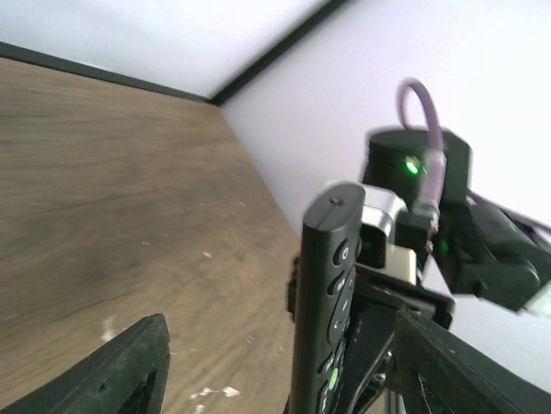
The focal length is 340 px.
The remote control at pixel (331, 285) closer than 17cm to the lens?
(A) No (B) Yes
B
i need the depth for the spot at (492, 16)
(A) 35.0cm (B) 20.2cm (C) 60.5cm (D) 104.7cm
C
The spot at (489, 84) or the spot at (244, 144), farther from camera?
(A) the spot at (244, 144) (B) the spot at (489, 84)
A
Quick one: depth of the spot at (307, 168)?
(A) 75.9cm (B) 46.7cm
A
